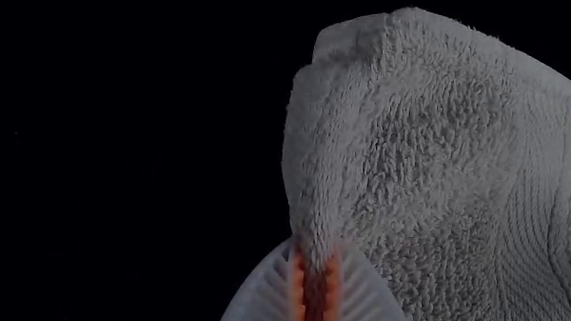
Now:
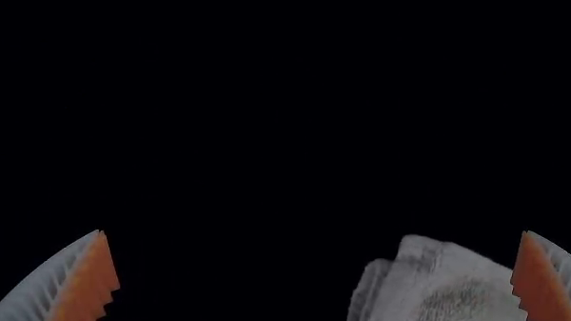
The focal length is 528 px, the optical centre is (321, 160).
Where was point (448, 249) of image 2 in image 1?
moved
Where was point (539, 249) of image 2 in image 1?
on the gripper
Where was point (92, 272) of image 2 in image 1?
on the gripper
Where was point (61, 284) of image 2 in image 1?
on the gripper
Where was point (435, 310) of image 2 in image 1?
moved
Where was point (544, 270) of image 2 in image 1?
on the gripper
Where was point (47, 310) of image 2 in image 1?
on the gripper
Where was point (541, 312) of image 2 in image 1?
on the gripper
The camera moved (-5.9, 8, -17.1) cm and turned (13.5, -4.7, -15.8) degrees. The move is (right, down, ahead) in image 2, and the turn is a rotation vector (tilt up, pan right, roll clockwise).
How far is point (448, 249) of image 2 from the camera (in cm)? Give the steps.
Same point in image 1: it moved, so can't triangulate
Depth ≈ 24.5 cm
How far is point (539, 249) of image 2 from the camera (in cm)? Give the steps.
Same point in image 1: it moves with the camera, so can't triangulate
Depth ≈ 11.5 cm
